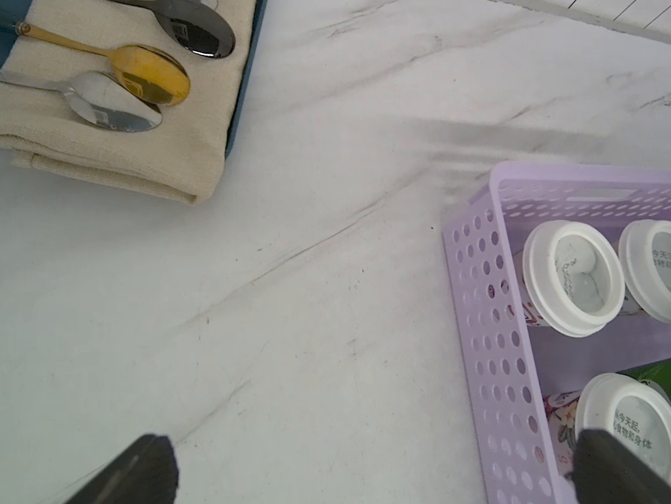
Question: I need the approach-axis distance from the fingertips to the white lid at x=620, y=406.
1) 20.9 centimeters 2) 37.7 centimeters 3) 11.6 centimeters
Answer: 3) 11.6 centimeters

Question: I need the approach-axis distance from the fingertips to the lilac basket at x=524, y=362.
1) 17.3 centimeters 2) 11.7 centimeters
Answer: 2) 11.7 centimeters

Question: I need the approach-axis distance from the fingertips to the yogurt cup at x=574, y=264.
1) 36.3 centimeters 2) 72.7 centimeters 3) 9.1 centimeters 4) 18.2 centimeters
Answer: 4) 18.2 centimeters

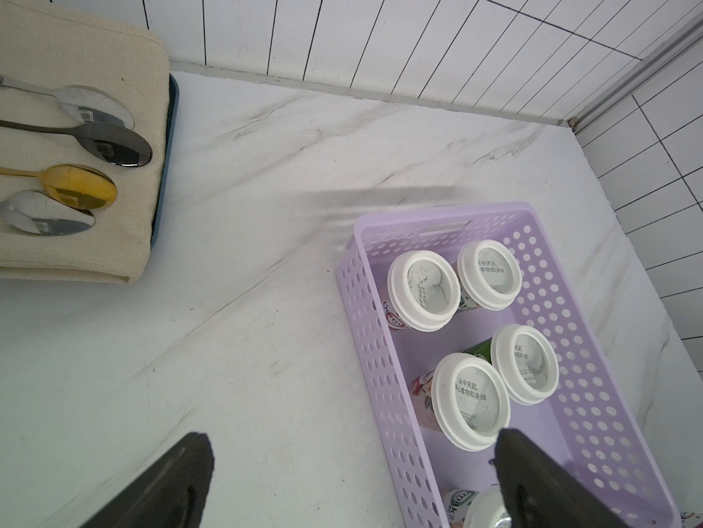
Question: I need the approach-axis distance from the fingertips to the beige cloth at x=52, y=46.
1) 39.8 centimeters 2) 26.7 centimeters
Answer: 2) 26.7 centimeters

Question: I need the approach-axis distance from the fingertips to the lilac basket at x=582, y=425.
1) 17.3 centimeters 2) 63.7 centimeters 3) 9.0 centimeters 4) 33.2 centimeters
Answer: 1) 17.3 centimeters

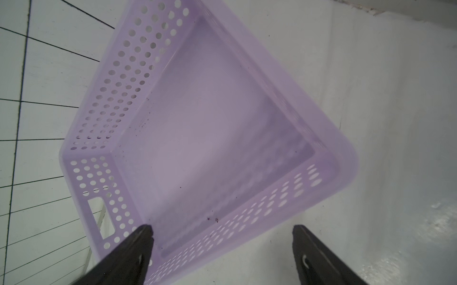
Question: I need the approach-axis distance from the fingertips to the lilac basket at x=205, y=158.
1) 13.8 centimeters 2) 24.2 centimeters 3) 7.9 centimeters 4) 42.4 centimeters
Answer: 1) 13.8 centimeters

